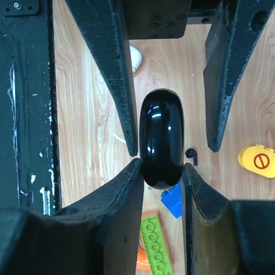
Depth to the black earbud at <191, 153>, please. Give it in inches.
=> 15.9
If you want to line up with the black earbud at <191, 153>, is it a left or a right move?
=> right
